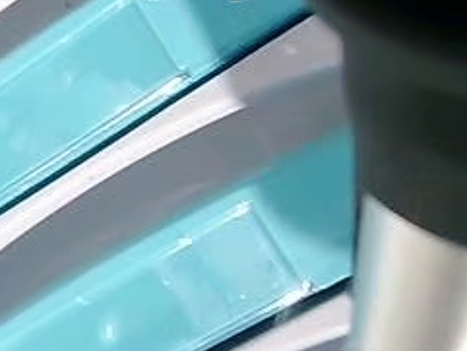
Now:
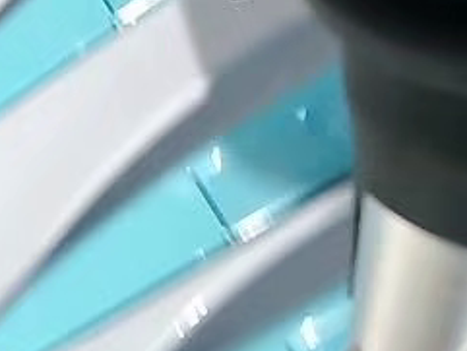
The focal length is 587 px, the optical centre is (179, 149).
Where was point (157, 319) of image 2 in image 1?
out of view
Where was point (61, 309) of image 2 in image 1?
out of view
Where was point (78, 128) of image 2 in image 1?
out of view
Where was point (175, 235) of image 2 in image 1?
out of view
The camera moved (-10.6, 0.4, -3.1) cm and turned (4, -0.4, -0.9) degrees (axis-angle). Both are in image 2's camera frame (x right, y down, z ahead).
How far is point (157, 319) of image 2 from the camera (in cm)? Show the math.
Same point in image 1: out of view, so can't triangulate
Estimated depth: about 23.6 cm
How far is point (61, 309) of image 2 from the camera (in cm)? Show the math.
Same point in image 1: out of view, so can't triangulate
Estimated depth: about 25.4 cm
